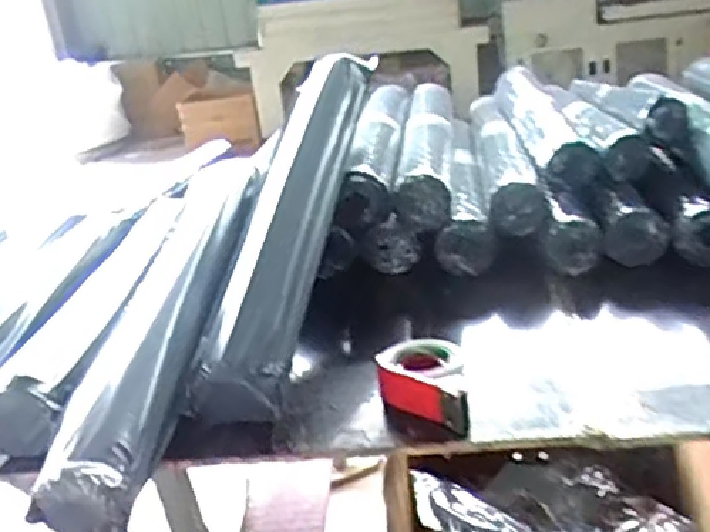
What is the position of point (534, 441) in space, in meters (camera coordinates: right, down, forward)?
(0.219, 0.215, 0.964)

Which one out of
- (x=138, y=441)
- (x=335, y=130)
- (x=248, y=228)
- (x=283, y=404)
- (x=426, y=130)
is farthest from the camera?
(x=426, y=130)

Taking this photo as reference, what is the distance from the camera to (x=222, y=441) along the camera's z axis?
1037mm

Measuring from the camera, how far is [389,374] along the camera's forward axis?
107.4 centimetres

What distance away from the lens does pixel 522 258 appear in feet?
4.792

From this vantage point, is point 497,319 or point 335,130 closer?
point 497,319

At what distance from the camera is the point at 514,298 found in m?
1.477

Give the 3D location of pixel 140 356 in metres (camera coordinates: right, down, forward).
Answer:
(-0.279, 0.118, 1.048)

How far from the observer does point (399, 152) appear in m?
1.682

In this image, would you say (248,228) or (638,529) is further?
(638,529)

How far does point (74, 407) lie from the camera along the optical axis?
991 millimetres

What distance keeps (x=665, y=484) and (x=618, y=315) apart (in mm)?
556

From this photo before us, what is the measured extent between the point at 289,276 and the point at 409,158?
48.4 centimetres

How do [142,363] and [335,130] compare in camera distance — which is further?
[335,130]

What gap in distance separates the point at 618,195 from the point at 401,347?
73.6 centimetres

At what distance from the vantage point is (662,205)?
1624mm

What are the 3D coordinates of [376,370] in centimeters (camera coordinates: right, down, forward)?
(3.0, 14.5, 109.8)

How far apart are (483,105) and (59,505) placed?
5.954ft

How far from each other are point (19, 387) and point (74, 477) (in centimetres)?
24.3

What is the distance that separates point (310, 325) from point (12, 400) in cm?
70.4

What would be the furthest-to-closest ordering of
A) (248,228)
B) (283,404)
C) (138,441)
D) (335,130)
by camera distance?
1. (335,130)
2. (248,228)
3. (283,404)
4. (138,441)

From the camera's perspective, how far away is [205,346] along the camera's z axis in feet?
3.842

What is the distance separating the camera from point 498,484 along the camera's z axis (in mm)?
1887
